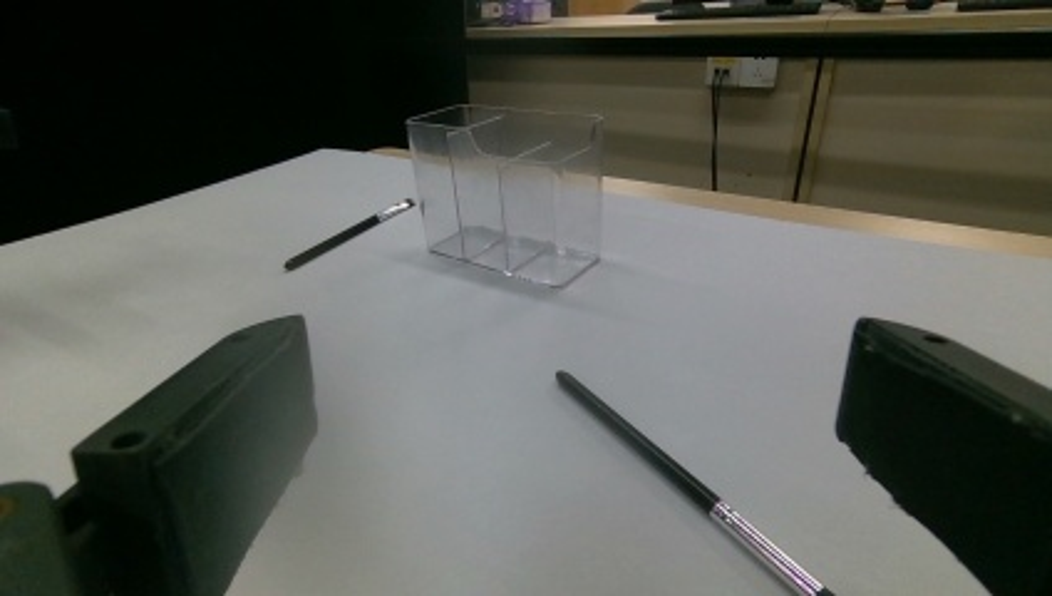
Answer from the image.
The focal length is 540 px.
The true width of the box at <504, 160> is 5.2 in.
The range from the camera to the pen at <733, 522> is 7.7 in.
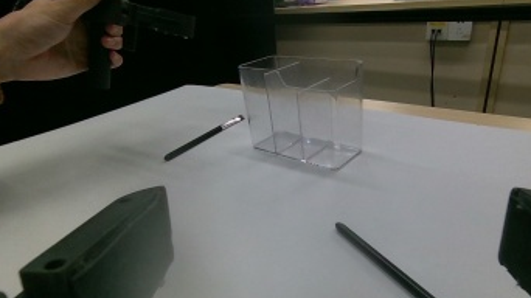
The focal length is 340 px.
The range from the camera to the pen at <416, 291> is 8.1 in.
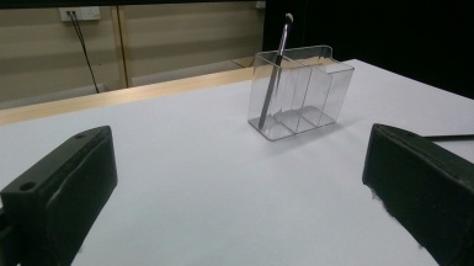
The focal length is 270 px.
The range from the camera to the organizer at <298, 89> is 12.6 in.
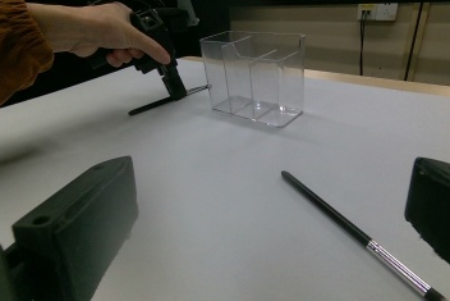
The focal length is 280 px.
The range from the camera to the pen at <404, 274> is 6.8 in.
